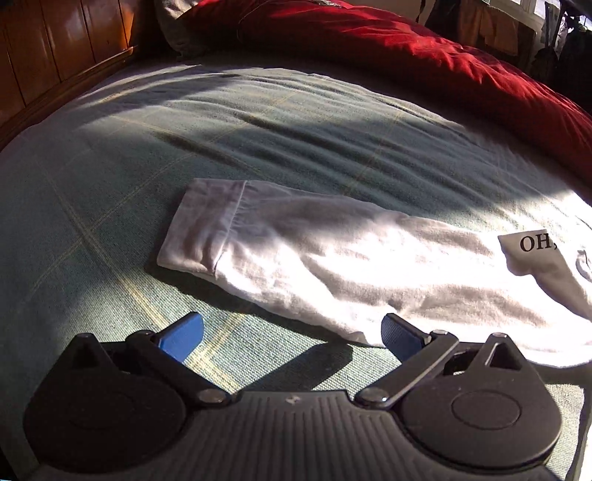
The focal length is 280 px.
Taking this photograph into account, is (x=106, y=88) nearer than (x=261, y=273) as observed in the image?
No

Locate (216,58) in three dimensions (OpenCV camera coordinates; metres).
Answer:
(-0.193, -0.482, 0.556)

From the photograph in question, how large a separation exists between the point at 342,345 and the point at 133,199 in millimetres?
215

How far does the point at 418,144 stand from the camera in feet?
1.002

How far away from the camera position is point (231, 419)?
53mm

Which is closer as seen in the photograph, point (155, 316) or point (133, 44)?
point (155, 316)

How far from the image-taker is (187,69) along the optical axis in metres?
0.508

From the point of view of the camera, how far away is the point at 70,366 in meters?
0.060

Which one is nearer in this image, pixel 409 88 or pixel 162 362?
pixel 162 362

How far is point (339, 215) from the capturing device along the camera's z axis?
21.3cm

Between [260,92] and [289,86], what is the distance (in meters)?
0.056

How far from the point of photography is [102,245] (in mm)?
189

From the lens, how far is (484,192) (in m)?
0.259

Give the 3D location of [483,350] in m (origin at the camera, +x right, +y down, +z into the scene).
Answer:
(0.065, 0.034, 0.073)

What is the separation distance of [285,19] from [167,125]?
446 millimetres

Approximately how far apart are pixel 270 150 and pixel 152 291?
0.593 feet

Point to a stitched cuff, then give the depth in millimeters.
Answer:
(203, 229), 193 millimeters

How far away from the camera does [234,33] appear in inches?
21.54
